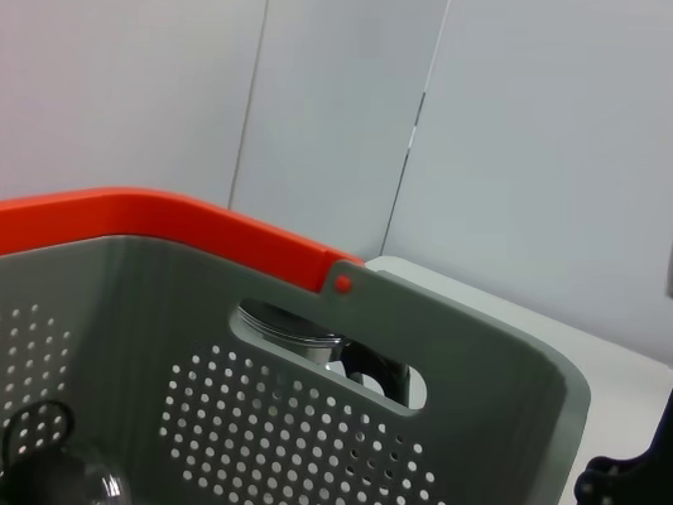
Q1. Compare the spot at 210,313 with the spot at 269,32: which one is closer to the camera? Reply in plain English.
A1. Pretty sure it's the spot at 210,313.

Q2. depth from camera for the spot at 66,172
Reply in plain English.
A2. It's about 45.9 cm away.

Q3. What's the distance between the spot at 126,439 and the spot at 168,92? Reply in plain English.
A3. About 22.5 cm, straight-line.

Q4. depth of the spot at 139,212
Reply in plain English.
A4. Its depth is about 40.2 cm.

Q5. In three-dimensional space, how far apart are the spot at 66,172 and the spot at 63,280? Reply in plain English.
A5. Just about 10.2 cm.

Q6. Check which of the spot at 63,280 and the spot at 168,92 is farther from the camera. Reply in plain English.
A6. I'd go with the spot at 168,92.

